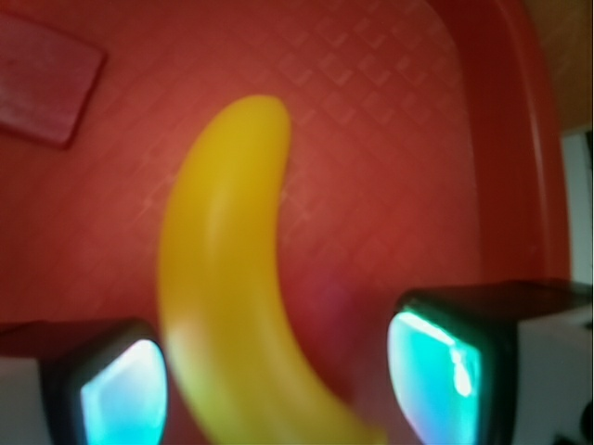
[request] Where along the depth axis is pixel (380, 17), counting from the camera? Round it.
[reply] Around 0.09 meters
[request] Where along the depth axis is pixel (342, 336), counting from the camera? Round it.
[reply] Around 0.08 meters
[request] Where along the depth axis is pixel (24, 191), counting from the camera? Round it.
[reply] Around 0.08 meters
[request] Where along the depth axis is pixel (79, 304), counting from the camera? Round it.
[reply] Around 0.08 meters
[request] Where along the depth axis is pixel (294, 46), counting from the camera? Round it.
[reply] Around 0.09 meters
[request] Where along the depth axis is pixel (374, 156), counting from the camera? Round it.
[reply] Around 0.09 meters
